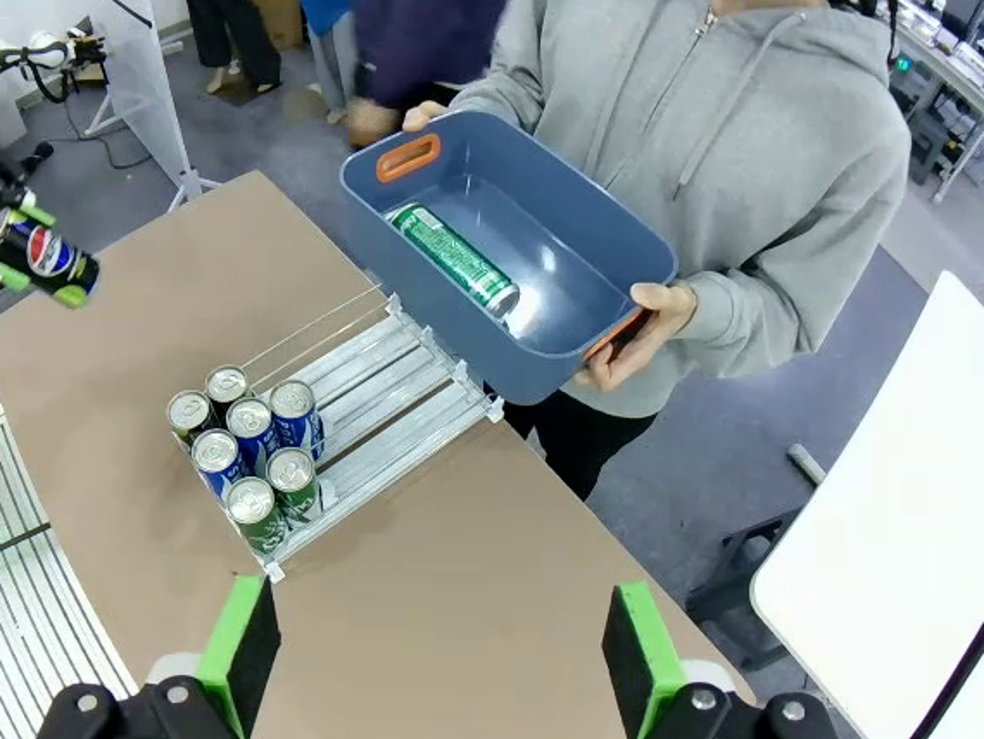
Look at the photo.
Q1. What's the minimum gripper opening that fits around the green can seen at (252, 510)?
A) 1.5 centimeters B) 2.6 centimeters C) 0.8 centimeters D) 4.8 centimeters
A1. D

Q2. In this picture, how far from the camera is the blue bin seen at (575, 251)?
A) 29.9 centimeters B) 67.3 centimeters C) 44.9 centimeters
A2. B

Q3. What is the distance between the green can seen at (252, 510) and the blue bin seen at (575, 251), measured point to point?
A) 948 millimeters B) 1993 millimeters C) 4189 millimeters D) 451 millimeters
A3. D

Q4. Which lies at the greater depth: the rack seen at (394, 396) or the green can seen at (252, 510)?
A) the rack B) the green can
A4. A

